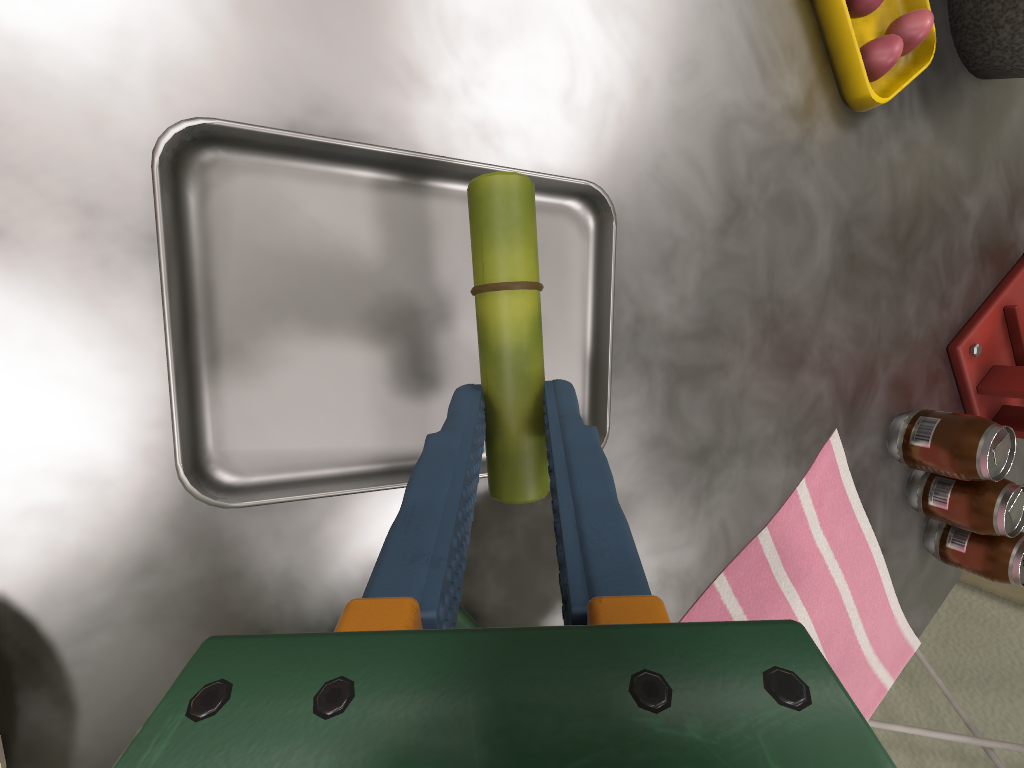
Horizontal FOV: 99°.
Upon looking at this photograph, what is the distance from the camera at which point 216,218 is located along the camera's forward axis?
0.178 m

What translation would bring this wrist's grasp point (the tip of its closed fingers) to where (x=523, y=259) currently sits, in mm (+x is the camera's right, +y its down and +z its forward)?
(3, -49, -20)

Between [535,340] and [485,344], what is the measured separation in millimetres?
18

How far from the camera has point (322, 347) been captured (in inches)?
7.80

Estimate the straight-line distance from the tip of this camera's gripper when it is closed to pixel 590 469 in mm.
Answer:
65

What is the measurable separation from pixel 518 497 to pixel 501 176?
11.0 centimetres

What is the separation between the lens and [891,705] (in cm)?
169.7

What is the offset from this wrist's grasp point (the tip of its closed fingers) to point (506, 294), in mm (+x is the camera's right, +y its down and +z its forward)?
(-3, -37, -20)

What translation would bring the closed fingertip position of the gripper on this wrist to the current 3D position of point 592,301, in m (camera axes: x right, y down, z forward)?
(0.045, -0.054, 0.080)

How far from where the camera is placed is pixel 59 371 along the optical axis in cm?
16.7

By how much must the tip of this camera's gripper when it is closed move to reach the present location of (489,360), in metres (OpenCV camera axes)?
(-0.009, -0.015, -0.015)

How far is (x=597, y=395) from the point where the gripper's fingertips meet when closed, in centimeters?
9.4

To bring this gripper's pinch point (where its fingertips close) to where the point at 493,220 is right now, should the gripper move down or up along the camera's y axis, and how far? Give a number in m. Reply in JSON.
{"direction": "up", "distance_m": 0.061}

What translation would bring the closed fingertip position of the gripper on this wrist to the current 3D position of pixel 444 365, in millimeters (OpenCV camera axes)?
(-35, -16, 53)

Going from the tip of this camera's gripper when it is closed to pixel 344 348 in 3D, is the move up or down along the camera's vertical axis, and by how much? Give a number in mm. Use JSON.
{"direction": "up", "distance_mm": 23}

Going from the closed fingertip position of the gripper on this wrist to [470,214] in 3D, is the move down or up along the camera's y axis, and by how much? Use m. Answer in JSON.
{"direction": "up", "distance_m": 0.066}

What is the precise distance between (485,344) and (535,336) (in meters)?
0.018

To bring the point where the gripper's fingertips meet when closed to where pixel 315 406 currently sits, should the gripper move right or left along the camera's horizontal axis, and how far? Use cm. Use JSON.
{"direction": "left", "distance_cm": 9.1}

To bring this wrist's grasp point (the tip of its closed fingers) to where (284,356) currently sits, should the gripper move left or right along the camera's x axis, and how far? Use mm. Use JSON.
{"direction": "left", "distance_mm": 102}

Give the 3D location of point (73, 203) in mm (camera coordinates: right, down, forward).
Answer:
(-164, -67, 163)
